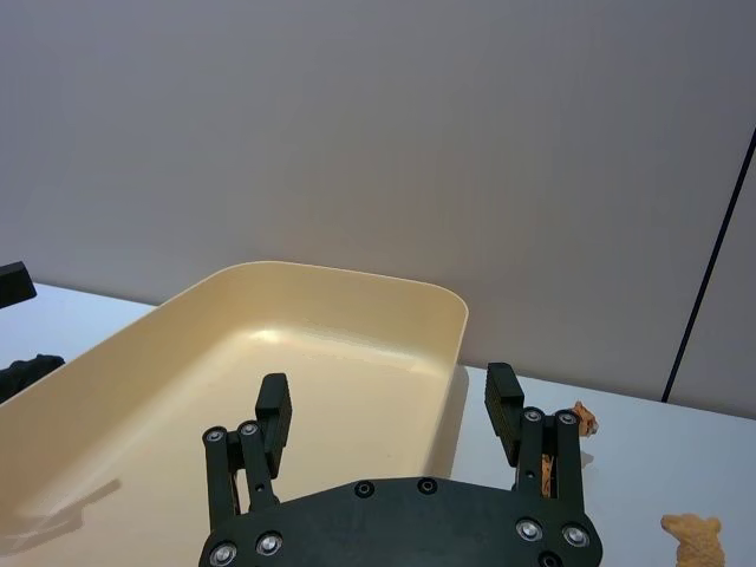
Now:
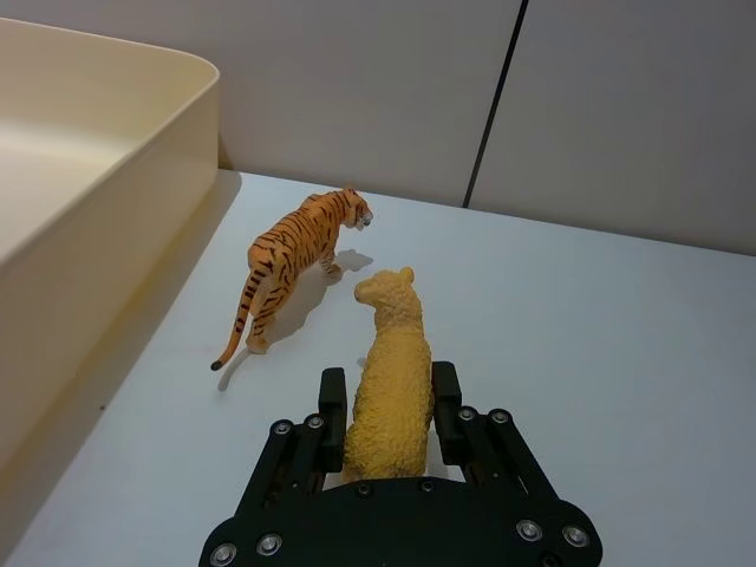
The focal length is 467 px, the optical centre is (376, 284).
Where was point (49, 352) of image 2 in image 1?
hidden
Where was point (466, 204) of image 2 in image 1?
[664, 399]
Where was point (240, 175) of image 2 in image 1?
[466, 369]
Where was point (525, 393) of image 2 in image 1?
out of view
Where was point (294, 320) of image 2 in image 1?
hidden
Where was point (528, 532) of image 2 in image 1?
on the gripper
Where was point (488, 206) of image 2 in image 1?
[688, 401]
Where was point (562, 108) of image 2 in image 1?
out of view
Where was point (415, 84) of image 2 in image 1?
[617, 305]
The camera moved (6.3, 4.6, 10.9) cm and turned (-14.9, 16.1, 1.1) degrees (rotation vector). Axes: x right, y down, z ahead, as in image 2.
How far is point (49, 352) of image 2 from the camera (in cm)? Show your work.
In image 1: hidden, so can't triangulate
Depth ≈ 17.0 cm
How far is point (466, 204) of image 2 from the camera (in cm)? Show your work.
In image 1: (664, 399)
Lens distortion: small
Corrected for the turn = (664, 399) rotated by (14.9, -16.1, -1.1) degrees = (502, 265)
Shift in y = 265 − 204 = 61 px
Pixels from centre = 265 − 284 = -19 px
Depth = (focal length × move down − pixels from centre × move ahead) / shift = (467 × 4.6 − (-19) × 10.9) / 61 = (2148.2 − (-207.1)) / 61 = 2355.3 / 61 = 38.6 cm
